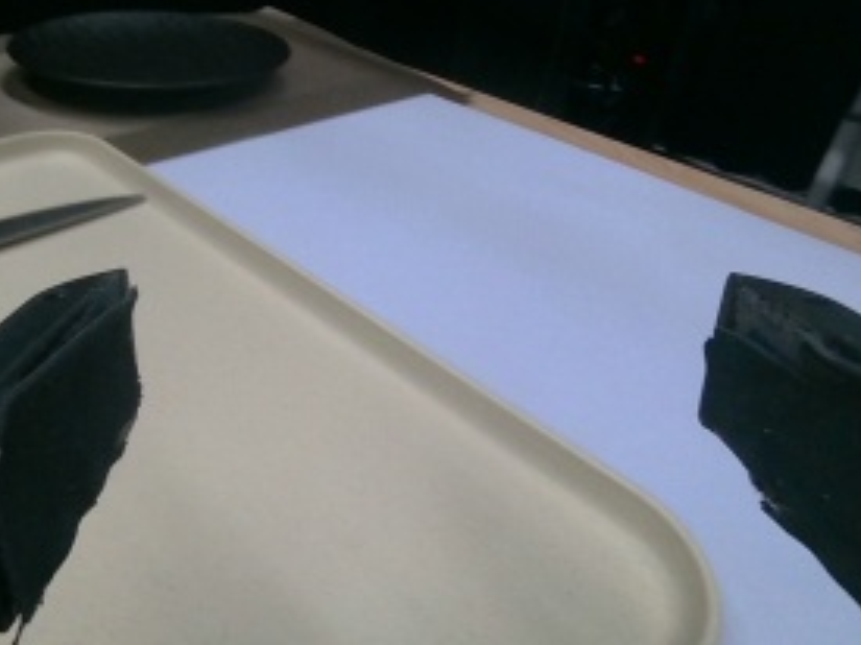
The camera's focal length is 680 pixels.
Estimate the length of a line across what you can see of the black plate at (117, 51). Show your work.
Physical size ~ 20.2 cm
Opposite edges: (7, 53), (289, 53)
Apparent size = 289 - 7 = 282 px
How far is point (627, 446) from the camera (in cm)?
23.2
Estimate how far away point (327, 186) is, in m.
0.387
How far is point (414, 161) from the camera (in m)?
0.427
